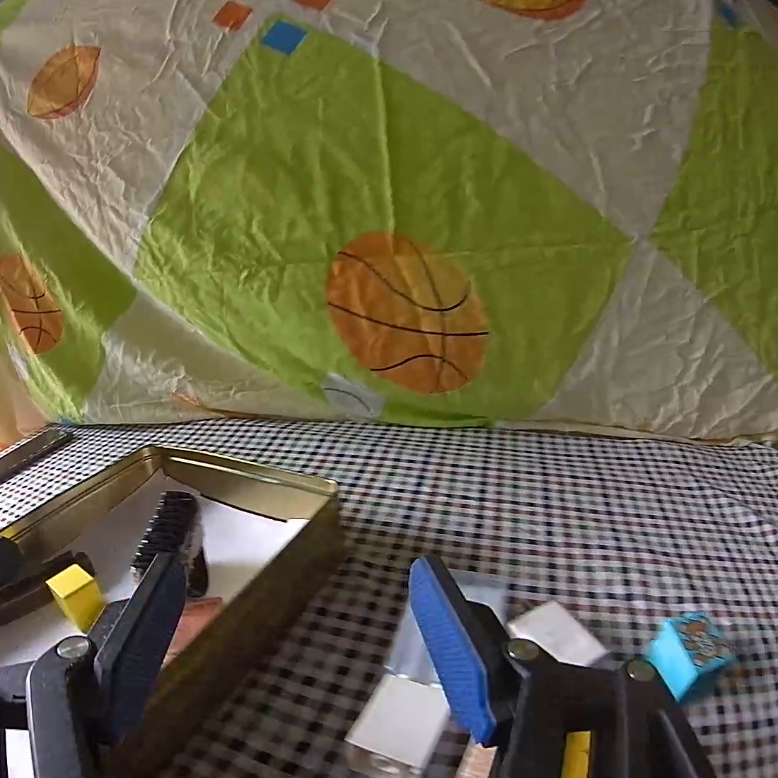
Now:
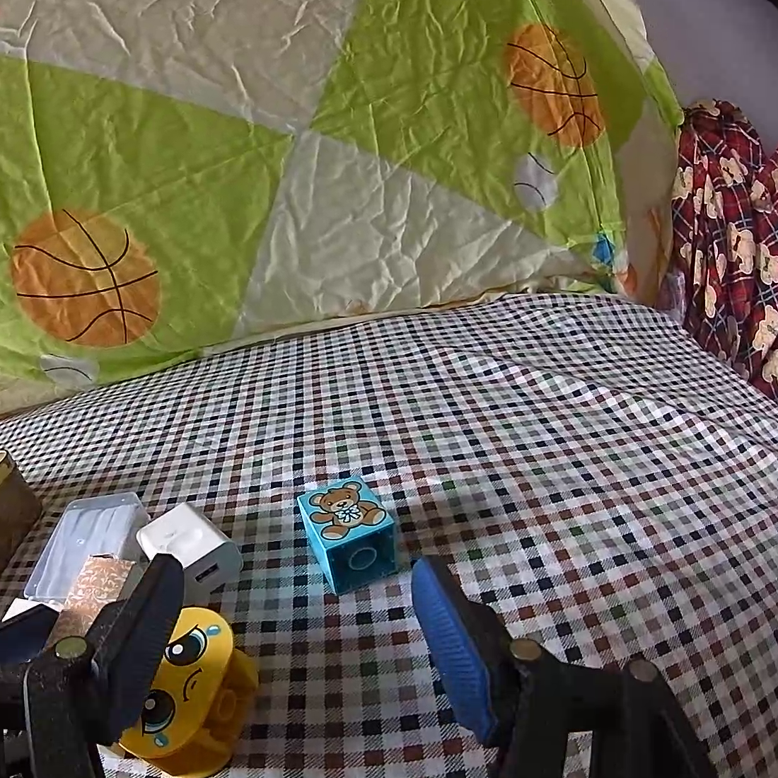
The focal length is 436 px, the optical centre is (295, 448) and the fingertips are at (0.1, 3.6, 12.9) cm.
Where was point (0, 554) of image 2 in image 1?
[301, 596]
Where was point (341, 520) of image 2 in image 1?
[702, 650]
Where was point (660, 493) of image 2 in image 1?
out of view
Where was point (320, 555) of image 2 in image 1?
[685, 677]
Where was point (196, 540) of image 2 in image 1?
[580, 645]
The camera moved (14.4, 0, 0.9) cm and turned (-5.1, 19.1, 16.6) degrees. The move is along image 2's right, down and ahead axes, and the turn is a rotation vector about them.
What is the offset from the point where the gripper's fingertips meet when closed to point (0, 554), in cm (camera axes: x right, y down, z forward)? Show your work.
Match in image 1: (301, 596)
Lens distortion: too large to triangulate
Depth by eye ≈ 23.9 cm
Right of the camera ≈ -20.0 cm
Down from the camera ≈ 7.2 cm
From the fingertips = (right, down, depth) - fingertips = (-20.0, 7.2, 23.9) - (0.1, 3.6, 12.9) = (-20.1, 3.6, 11.0) cm
Between the fingers? no
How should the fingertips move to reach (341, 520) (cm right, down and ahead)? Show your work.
Match in image 1: (702, 650)
Lens distortion: too large to triangulate
Depth by eye ≈ 18.0 cm
Right of the camera = (x - centre x) × depth / focal length = (341 - 295) × 18.0 / 436 = 1.9 cm
Down from the camera = (y - centre y) × depth / focal length = (520 - 448) × 18.0 / 436 = 3.0 cm
From the fingertips = (right, down, depth) - fingertips = (1.9, 3.0, 18.0) - (0.1, 3.6, 12.9) = (1.8, -0.6, 5.1) cm
Between the fingers? no
